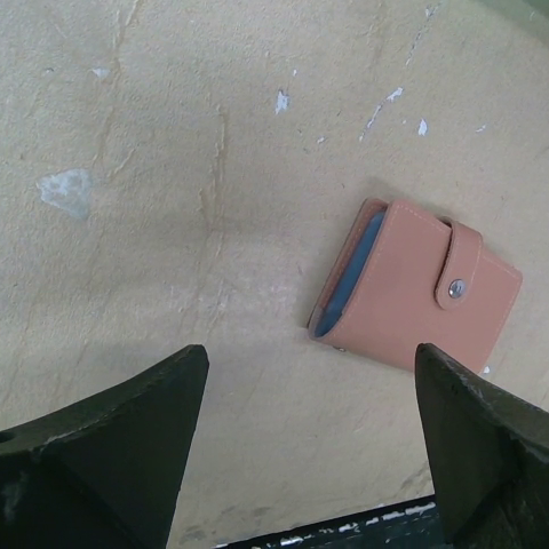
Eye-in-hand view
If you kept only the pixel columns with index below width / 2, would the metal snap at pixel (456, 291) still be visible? No.
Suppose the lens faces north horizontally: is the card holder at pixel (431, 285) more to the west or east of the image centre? East.
